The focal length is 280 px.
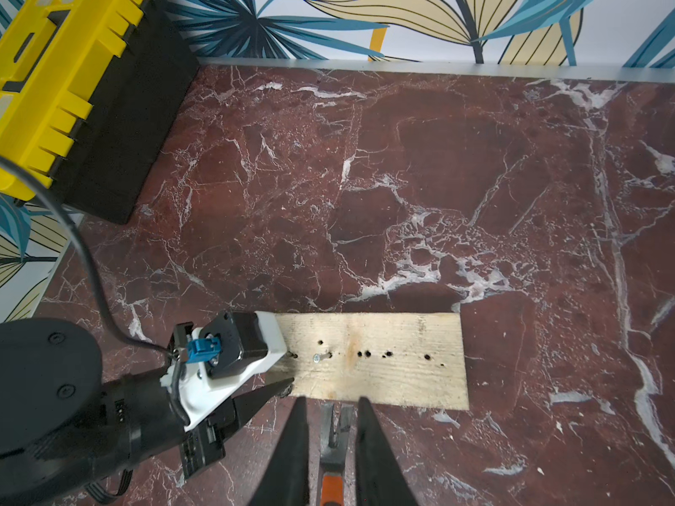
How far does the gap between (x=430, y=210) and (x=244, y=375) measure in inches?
10.68

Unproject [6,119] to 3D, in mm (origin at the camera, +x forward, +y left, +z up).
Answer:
(325, 394, 148)

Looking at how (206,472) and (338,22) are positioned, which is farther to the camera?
(338,22)

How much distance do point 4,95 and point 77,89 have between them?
0.273ft

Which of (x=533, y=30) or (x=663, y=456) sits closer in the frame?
(x=663, y=456)

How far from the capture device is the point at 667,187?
299mm

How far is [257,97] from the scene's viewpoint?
482 mm

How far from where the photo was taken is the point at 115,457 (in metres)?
0.183

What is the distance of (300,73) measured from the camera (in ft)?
1.553

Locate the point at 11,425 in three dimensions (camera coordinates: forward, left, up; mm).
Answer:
(118, 139, -68)

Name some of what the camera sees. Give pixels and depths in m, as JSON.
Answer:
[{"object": "nail", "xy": [316, 357], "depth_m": 0.299}, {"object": "yellow toolbox", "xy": [33, 87], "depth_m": 0.334}, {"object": "wooden board", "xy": [406, 377], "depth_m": 0.274}]

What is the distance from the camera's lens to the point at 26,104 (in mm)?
331

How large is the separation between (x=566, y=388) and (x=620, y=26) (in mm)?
381

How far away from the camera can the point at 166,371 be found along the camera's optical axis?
0.222 meters

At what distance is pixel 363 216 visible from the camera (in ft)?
1.225

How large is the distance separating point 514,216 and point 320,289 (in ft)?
0.785

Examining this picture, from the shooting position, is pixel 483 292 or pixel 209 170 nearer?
pixel 483 292

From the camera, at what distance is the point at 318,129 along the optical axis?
43.1 cm
